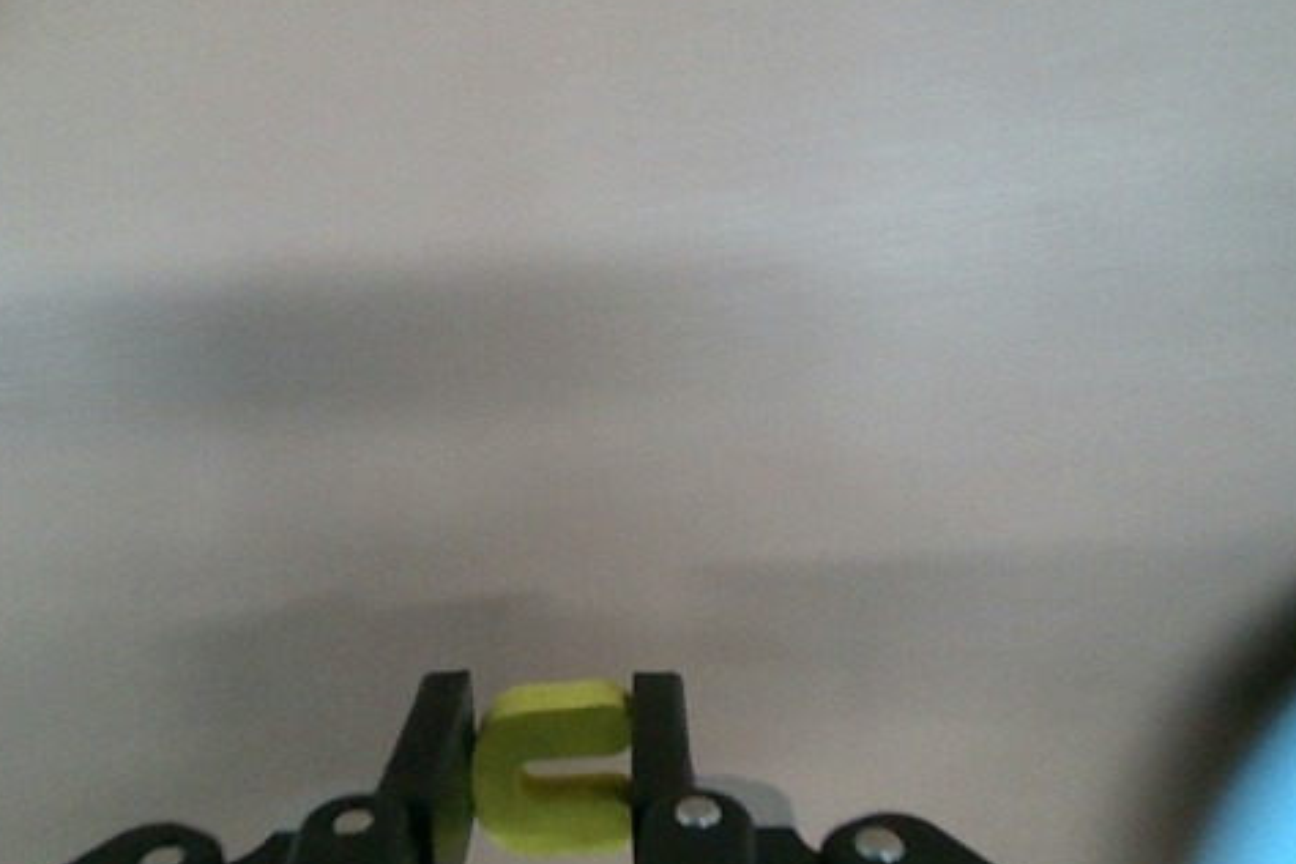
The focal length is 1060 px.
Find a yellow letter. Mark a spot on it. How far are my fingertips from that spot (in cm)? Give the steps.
Where the fingertips would meet: at (551, 726), depth ≈ 16.4 cm
Yellow letter: at (504, 772), depth ≈ 15.0 cm
Ahead = object depth − fingertip depth = 15.0 − 16.4 = -1.4 cm
Right of the fingertips ≈ -0.6 cm
Down from the fingertips ≈ 0.2 cm
Distance = √(ahead² + right² + down²) = √((-1.4)² + (-0.6)² + 0.2²) = 1.5 cm
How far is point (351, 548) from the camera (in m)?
0.218
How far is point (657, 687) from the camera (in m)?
0.152
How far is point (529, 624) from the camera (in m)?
0.218
